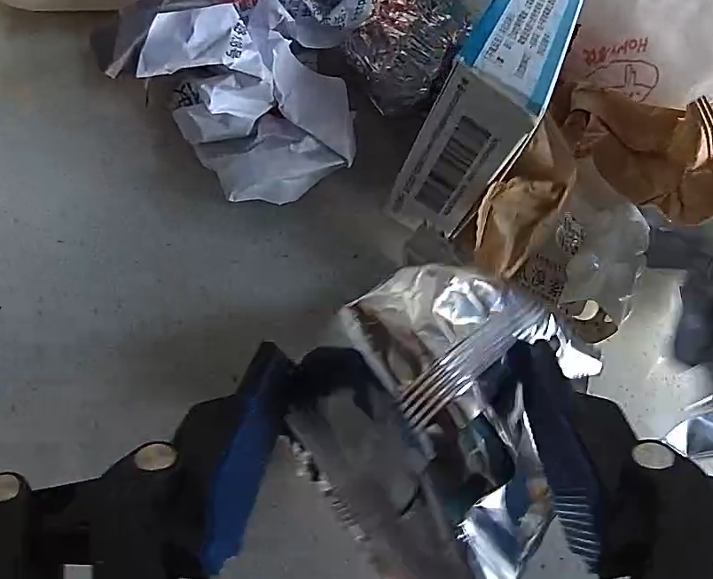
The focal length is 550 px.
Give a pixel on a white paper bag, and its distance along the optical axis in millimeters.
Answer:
(668, 21), 147 millimeters

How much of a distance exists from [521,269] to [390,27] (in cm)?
7.6

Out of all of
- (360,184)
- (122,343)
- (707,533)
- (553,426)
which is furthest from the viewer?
(360,184)

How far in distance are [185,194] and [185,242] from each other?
15 millimetres

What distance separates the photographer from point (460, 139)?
0.12m

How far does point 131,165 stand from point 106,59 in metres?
0.05

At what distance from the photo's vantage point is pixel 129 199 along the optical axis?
14.2cm

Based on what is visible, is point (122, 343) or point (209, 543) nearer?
point (209, 543)

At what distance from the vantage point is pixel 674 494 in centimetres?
6.7

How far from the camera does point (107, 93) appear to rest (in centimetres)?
15.2

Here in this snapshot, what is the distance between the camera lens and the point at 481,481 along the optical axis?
0.09 metres

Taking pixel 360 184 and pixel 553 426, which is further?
pixel 360 184

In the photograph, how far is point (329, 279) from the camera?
0.483ft

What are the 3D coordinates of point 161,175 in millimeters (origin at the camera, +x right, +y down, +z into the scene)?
(-56, -31, 147)

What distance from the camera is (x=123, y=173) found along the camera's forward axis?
0.473 feet

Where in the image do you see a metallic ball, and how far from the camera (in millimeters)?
[402, 48], 139 millimeters

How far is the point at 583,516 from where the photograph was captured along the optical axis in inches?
3.06

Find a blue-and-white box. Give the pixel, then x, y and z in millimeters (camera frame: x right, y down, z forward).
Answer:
[517, 66], at (34, -47, 106)

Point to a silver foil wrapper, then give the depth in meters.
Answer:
(411,446), 0.092 meters

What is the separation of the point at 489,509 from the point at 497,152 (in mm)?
74

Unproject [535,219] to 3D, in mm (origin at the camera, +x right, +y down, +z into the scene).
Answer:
(47, -18, 138)
